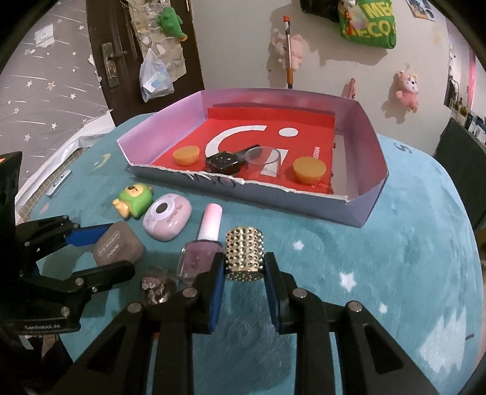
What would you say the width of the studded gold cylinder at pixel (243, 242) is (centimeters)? 2.3
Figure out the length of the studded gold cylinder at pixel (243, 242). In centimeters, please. 3.5
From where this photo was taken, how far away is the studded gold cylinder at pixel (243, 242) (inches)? 4.5
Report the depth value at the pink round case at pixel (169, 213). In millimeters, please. 163
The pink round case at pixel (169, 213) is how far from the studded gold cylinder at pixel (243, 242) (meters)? 0.087
